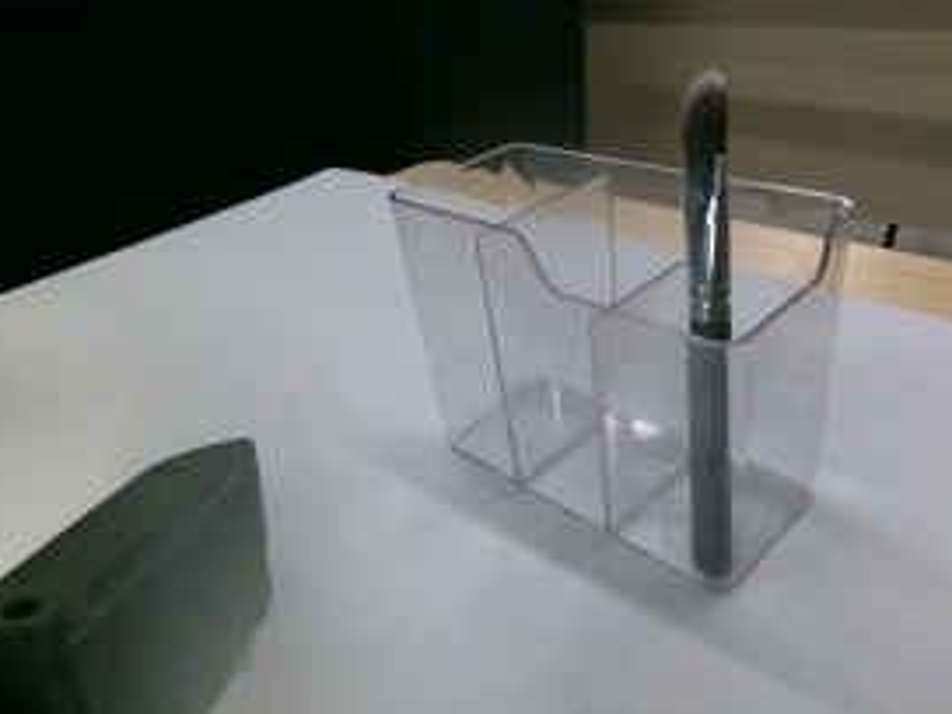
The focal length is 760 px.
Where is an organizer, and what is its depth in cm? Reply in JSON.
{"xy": [547, 362], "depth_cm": 22.1}
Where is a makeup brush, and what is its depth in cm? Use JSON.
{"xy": [705, 110], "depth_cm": 20.8}
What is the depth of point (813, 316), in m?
0.196
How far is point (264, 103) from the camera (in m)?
0.866
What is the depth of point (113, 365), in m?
0.381
